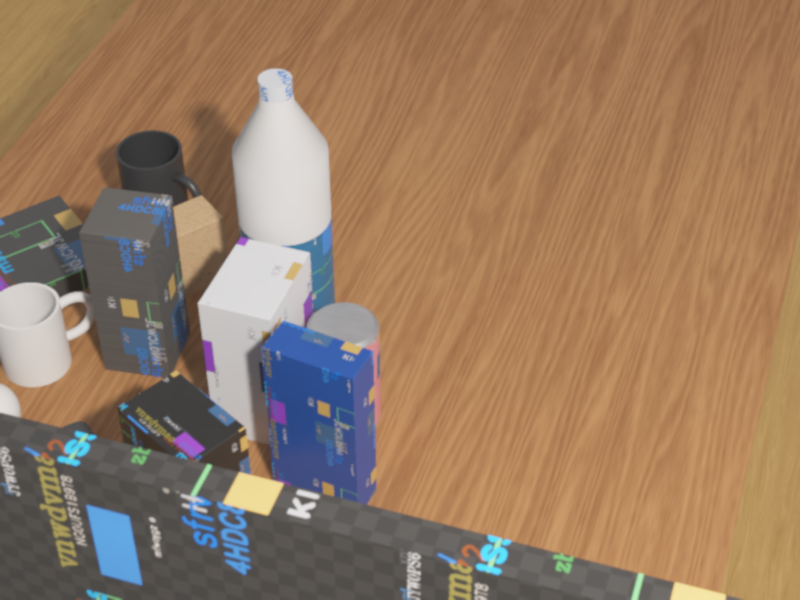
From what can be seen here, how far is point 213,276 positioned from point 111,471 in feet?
2.920

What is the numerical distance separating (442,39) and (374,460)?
0.753 metres

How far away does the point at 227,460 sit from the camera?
4.108ft

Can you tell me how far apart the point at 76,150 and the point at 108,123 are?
0.199 ft

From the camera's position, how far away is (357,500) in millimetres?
1375

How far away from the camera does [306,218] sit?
1.419 metres

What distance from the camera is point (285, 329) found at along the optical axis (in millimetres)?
1314

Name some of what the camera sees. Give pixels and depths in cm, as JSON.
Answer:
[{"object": "box", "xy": [136, 281], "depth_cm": 144.0}]

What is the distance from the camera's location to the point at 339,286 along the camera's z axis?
162.2 centimetres

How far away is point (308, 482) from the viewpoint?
1.392m

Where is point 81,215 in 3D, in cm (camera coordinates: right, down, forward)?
(-35.2, -9.3, 171.0)

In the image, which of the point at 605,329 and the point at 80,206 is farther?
the point at 80,206

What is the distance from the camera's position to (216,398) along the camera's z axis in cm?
143.8

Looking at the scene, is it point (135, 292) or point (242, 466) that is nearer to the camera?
point (242, 466)

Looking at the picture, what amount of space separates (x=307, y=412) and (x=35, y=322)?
1.200 feet

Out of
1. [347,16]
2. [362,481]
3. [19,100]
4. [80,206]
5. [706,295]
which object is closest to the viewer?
[362,481]

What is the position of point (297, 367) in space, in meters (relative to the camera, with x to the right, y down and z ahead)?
(-0.086, 0.056, 1.294)

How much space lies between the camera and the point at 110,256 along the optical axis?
56.09 inches
